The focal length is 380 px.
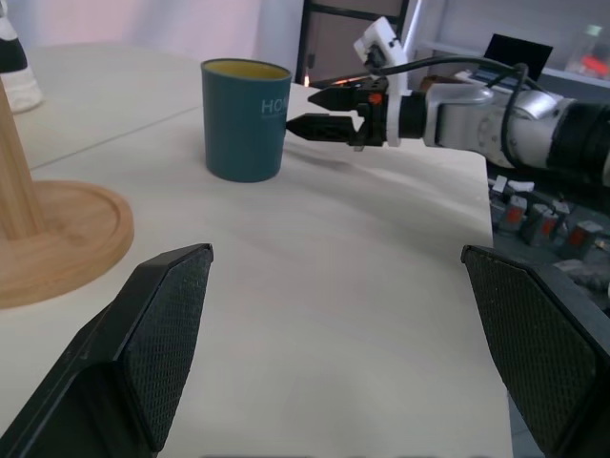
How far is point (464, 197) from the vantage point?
1.327 feet

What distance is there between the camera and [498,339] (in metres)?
0.084

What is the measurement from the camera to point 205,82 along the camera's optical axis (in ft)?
1.049

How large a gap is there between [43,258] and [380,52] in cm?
32.6

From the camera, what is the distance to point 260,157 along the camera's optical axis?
351mm

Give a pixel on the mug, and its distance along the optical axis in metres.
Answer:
(244, 119), 0.320 metres

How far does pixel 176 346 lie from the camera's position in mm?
76

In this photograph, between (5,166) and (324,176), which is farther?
(324,176)

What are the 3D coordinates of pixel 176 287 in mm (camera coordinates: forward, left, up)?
(77, 26, -12)

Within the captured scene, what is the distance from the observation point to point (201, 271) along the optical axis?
3.73 inches

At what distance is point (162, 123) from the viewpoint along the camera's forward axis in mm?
462

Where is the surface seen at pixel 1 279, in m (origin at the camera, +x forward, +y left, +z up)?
(0.215, 0.176, -0.028)

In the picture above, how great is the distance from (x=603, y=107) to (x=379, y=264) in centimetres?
21.1

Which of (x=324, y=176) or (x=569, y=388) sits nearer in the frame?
(x=569, y=388)

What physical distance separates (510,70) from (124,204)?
1.117ft

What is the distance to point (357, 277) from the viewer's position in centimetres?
27.4

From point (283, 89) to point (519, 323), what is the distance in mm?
287

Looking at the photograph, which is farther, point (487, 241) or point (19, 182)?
point (487, 241)
